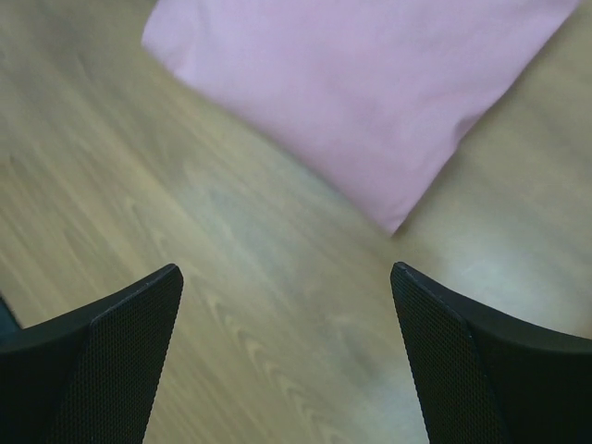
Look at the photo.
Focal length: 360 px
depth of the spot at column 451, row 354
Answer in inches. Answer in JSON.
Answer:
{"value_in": 3.6}
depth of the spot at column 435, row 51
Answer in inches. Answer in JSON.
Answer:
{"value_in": 10.5}
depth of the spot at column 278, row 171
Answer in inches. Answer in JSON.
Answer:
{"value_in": 11.9}
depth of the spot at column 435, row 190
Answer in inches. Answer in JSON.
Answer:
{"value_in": 10.4}
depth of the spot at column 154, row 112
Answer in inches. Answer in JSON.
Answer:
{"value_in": 13.4}
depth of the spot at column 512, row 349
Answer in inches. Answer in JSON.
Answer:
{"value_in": 2.6}
